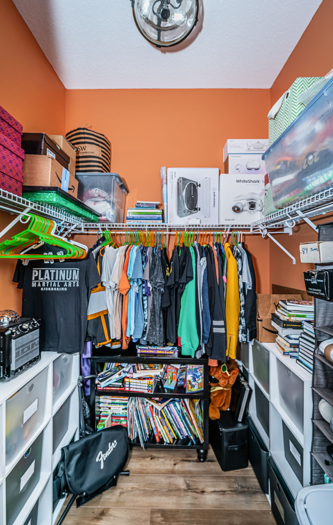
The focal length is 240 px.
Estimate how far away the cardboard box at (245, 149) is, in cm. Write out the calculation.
Opposite edges: (223, 150), (267, 148)
Actual size ≈ 38.8 cm
Size in pixels = √((267 − 223)² + (150 − 148)²) = 44 px
Depth = focal length × actual size ÷ size in pixels = 240 × 38.8 ÷ 44 = 211.6 cm
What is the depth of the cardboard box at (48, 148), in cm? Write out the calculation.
Opposite edges: (21, 141), (69, 159)
Actual size ≈ 29.3 cm
Size in pixels = √((69 − 21)² + (159 − 141)²) = 51 px
Depth = focal length × actual size ÷ size in pixels = 240 × 29.3 ÷ 51 = 137.9 cm
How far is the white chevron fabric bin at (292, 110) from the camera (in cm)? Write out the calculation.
Opposite edges: (320, 77), (268, 138)
Actual size ≈ 42.7 cm
Size in pixels = √((320 − 268)² + (138 − 77)²) = 80 px
Depth = focal length × actual size ÷ size in pixels = 240 × 42.7 ÷ 80 = 128.1 cm
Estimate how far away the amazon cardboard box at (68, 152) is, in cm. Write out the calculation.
Opposite edges: (49, 134), (74, 177)
Actual size ≈ 35.0 cm
Size in pixels = √((74 − 49)² + (177 − 134)²) = 50 px
Depth = focal length × actual size ÷ size in pixels = 240 × 35.0 ÷ 50 = 168.0 cm
